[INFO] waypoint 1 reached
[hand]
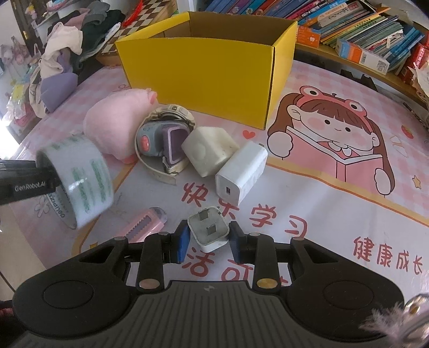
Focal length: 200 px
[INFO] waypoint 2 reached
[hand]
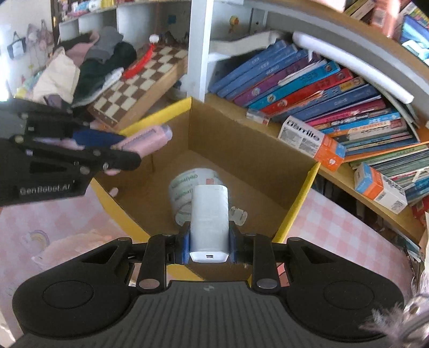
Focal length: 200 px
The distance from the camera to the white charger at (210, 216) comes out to 0.123 meters.
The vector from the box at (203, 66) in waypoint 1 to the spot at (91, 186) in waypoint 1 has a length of 0.183 meters.
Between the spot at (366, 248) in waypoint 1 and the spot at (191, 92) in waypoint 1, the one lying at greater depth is the spot at (191, 92) in waypoint 1.
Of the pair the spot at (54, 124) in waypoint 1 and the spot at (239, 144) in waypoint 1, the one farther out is the spot at (54, 124) in waypoint 1.
